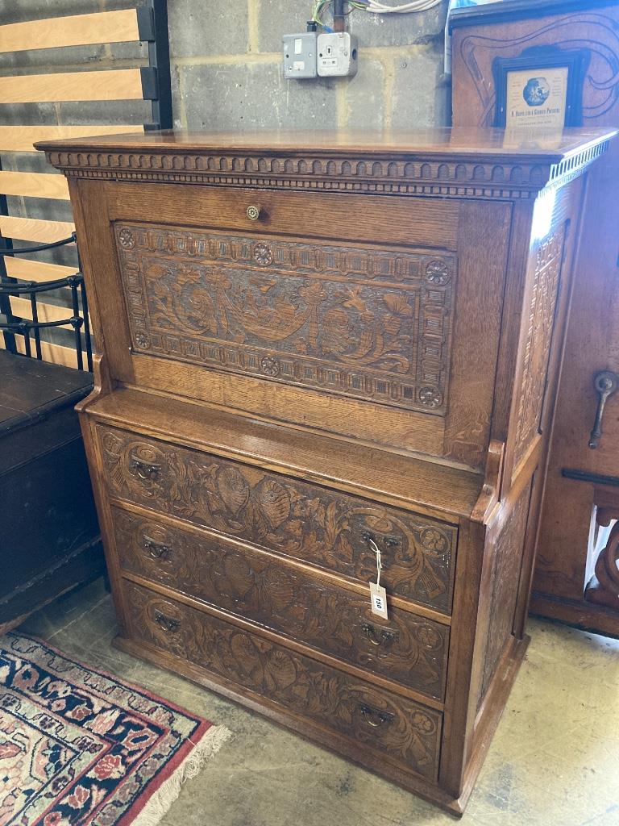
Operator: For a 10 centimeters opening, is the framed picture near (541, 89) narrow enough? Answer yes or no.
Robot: No.
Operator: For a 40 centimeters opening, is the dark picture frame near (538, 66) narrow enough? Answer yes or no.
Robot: Yes.
